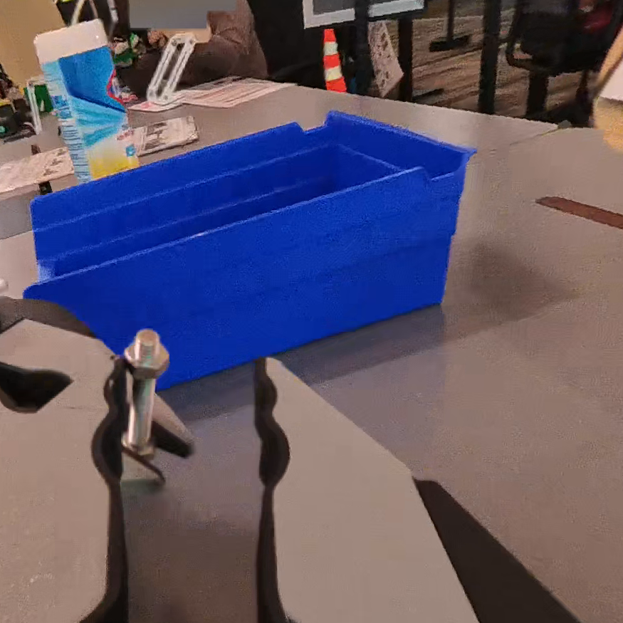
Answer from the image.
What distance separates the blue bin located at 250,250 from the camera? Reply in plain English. The camera sees the blue bin located at 250,250 at a depth of 35.5 cm.
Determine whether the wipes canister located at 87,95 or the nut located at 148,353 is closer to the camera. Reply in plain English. The wipes canister located at 87,95 and the nut located at 148,353 differ in depth, and the closer of them is the nut.
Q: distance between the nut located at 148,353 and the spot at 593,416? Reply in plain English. The nut located at 148,353 and the spot at 593,416 sit about 26.1 cm from each other.
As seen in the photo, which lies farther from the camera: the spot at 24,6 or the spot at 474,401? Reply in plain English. Of the spot at 24,6 and the spot at 474,401, the camera is farther from the spot at 24,6.
